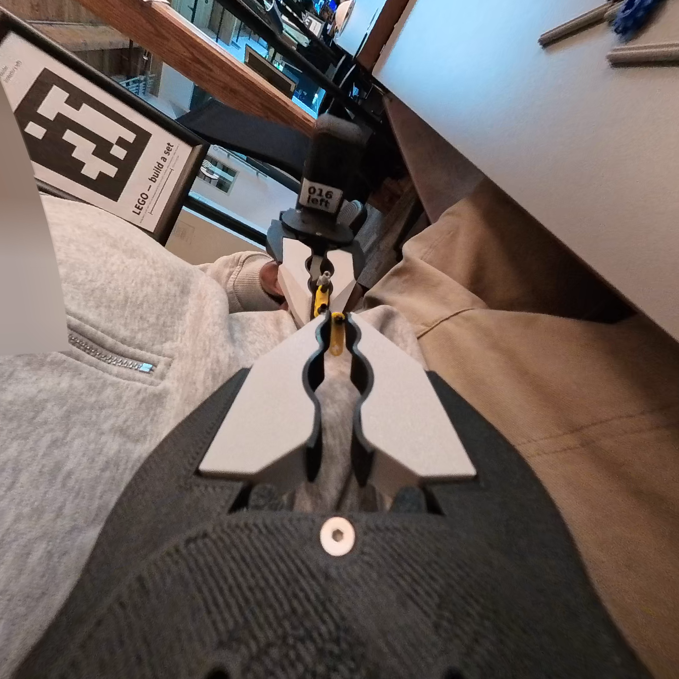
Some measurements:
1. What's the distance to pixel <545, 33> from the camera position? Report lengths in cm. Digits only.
15.6
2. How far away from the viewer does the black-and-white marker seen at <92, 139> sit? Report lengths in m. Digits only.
0.478
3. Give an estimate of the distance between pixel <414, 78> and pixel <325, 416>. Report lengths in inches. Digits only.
15.7
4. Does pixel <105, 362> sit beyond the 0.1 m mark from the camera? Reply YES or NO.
YES
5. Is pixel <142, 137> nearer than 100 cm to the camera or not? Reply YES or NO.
YES
